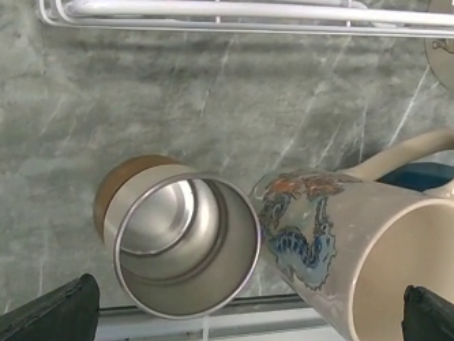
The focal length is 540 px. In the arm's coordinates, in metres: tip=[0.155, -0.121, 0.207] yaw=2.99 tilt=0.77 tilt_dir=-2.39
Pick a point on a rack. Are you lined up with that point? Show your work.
Rack: pixel (292, 8)
Where the gripper would land if lowered straight down: (127, 198)
Offset right in the picture ≈ 0.045 m
Offset up in the picture ≈ 0.080 m
Picture right, in the arm's axes = (cos(yaw), sin(yaw)) = (cos(2.99), sin(2.99)) = (-0.989, 0.151)
Picture up, in the arm's axes = (-sin(yaw), cos(yaw)) = (-0.151, -0.989)
Move = offset right × picture right + offset up × picture up = 0.045 × (-0.989, 0.151) + 0.080 × (-0.151, -0.989) = (-0.057, -0.072) m
Target = tip + move = (0.155, -0.121) + (-0.057, -0.072) = (0.098, -0.193) m
Distance to move = √((-0.057)² + (-0.072)²) = 0.092 m
Lined up (within 0.02 m)? 0.092 ≥ 0.02, so no
